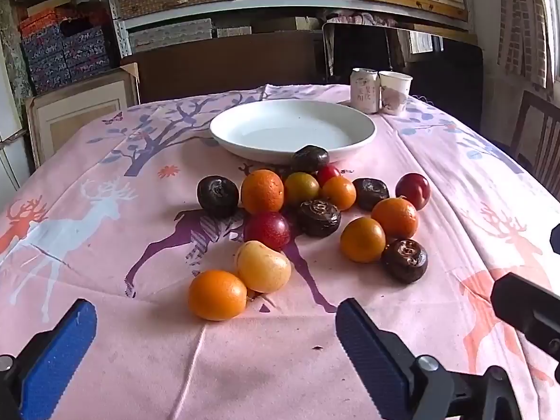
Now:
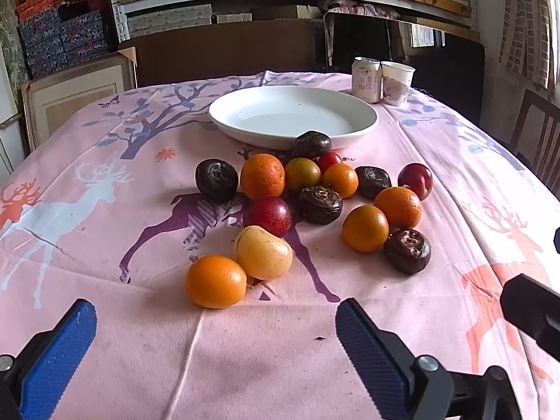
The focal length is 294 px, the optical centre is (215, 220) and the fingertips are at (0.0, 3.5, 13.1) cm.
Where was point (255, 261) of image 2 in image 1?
[254, 274]
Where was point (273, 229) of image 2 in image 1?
[272, 244]
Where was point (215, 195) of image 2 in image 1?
[217, 211]
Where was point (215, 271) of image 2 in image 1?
[216, 285]
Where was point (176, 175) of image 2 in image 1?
[178, 192]
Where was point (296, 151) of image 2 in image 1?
[295, 166]
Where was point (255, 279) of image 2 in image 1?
[255, 292]
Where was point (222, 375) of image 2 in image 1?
[223, 384]
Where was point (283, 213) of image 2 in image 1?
[282, 228]
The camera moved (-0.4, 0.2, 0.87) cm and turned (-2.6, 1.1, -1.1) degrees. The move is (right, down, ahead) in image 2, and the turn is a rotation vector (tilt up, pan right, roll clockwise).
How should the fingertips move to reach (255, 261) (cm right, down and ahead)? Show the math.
In image 1: (254, 274)
Lens distortion: small
Corrected for the turn = (254, 274) rotated by (2.6, -1.1, 1.1) degrees = (247, 261)
Disparity in x = 247 - 255 = -8 px, too small to triangulate
Depth ≈ 19.3 cm
Right of the camera = (x - centre x) × depth / focal length = (255 - 215) × 19.3 / 294 = 2.6 cm
Down from the camera = (y - centre y) × depth / focal length = (261 - 220) × 19.3 / 294 = 2.7 cm
Offset = (right, down, depth) - fingertips = (2.6, 2.7, 19.3) - (0.0, 3.5, 13.1) = (2.6, -0.8, 6.2) cm
Would the fingertips close on that exact spot? no
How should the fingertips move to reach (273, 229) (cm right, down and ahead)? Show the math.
In image 1: (272, 244)
Lens distortion: small
Corrected for the turn = (272, 244) rotated by (2.6, -1.1, 1.1) degrees = (266, 232)
Disparity in x = 266 - 273 = -7 px, too small to triangulate
Depth ≈ 22.4 cm
Right of the camera = (x - centre x) × depth / focal length = (273 - 215) × 22.4 / 294 = 4.4 cm
Down from the camera = (y - centre y) × depth / focal length = (229 - 220) × 22.4 / 294 = 0.7 cm
Offset = (right, down, depth) - fingertips = (4.4, 0.7, 22.4) - (0.0, 3.5, 13.1) = (4.4, -2.8, 9.3) cm
Would the fingertips close on that exact spot? no
